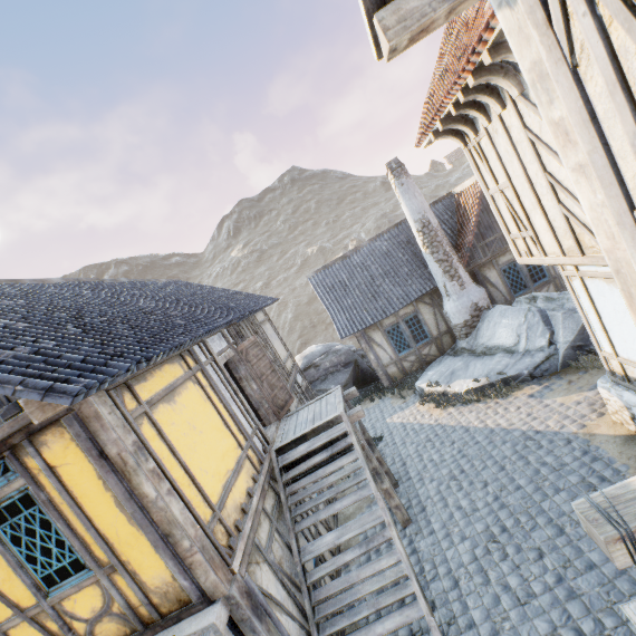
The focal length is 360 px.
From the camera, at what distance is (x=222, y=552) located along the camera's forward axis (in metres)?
4.50

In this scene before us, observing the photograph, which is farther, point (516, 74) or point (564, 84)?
point (516, 74)

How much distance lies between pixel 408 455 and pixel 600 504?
9.02 metres

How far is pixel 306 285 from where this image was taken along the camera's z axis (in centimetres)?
6318

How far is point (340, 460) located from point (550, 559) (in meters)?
3.70

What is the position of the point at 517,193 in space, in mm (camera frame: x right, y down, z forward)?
(3201, -1980, 5733)

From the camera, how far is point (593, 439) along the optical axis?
7.20 metres

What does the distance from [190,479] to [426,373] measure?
11284 mm

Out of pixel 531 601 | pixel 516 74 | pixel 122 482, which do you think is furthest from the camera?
pixel 531 601

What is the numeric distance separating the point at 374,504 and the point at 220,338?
577 cm

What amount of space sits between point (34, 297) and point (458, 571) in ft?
29.6

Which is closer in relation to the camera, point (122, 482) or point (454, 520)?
point (122, 482)

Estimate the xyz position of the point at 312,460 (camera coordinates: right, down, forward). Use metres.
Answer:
(-0.09, 2.86, 7.04)

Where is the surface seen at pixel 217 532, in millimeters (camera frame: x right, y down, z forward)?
(-1337, 2867, 4672)

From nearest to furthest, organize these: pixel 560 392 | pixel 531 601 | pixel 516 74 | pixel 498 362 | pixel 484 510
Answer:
pixel 516 74 < pixel 531 601 < pixel 484 510 < pixel 560 392 < pixel 498 362

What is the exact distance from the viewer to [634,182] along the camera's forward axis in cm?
209

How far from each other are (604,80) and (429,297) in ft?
44.0

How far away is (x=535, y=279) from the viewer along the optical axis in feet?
46.5

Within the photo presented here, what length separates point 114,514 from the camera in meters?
4.11

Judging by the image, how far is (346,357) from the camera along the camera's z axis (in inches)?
679

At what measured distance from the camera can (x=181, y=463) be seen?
4.77 metres

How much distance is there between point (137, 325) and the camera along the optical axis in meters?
5.82
